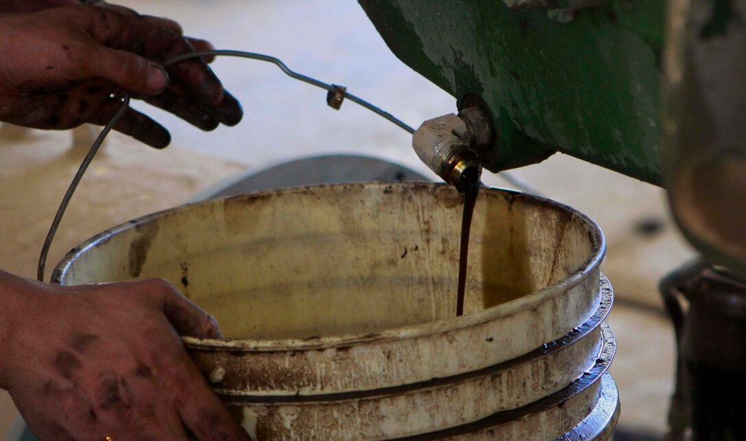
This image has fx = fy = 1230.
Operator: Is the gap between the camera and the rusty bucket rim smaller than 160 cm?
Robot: yes
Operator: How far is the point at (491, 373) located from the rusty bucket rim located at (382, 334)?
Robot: approximately 6.9 cm
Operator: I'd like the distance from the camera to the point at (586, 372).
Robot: approximately 72.2 cm
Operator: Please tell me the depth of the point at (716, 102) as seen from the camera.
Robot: approximately 46.5 cm
